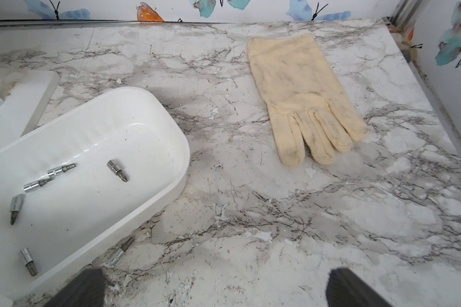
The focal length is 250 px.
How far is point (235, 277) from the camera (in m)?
0.278
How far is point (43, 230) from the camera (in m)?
0.306
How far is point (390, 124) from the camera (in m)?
0.372
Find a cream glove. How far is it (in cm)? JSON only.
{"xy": [311, 111], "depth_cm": 37.6}
